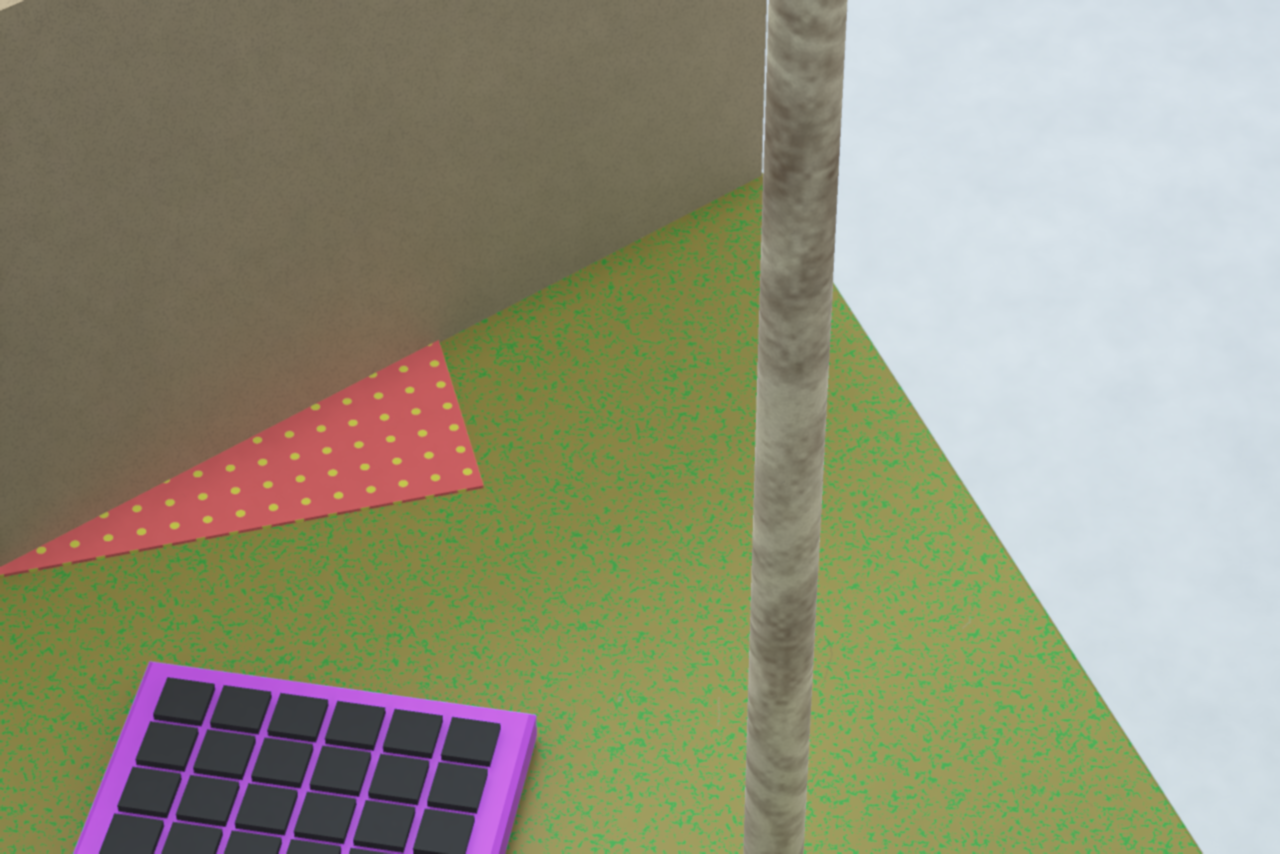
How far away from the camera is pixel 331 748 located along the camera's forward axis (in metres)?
0.966

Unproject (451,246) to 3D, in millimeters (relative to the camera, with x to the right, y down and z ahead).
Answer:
(-68, -65, 1101)

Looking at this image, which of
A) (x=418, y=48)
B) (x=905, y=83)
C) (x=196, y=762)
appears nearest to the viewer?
(x=196, y=762)

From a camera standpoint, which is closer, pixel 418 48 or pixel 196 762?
pixel 196 762

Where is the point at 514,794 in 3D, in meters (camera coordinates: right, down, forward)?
(-0.040, 0.116, 0.959)

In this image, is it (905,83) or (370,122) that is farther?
(905,83)

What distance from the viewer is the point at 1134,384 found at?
2242 mm

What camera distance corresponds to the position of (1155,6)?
8.444 feet

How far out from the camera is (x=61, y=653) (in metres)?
1.018

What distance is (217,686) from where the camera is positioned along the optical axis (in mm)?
989

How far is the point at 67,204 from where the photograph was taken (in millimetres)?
970

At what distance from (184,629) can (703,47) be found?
0.293 meters

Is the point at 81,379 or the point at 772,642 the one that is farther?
the point at 81,379

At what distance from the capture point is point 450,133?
3.498ft

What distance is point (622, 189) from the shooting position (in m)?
1.145

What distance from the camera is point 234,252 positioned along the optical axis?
3.382ft

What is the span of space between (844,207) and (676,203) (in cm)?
122.9

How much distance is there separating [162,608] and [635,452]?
0.581 ft

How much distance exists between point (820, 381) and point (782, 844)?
0.552 ft

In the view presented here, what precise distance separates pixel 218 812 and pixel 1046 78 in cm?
167.5

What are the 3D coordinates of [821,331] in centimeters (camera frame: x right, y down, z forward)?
(4.1, -2.2, 68.5)

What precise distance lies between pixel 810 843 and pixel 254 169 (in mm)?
289

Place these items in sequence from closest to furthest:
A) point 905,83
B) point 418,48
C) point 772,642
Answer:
point 772,642, point 418,48, point 905,83
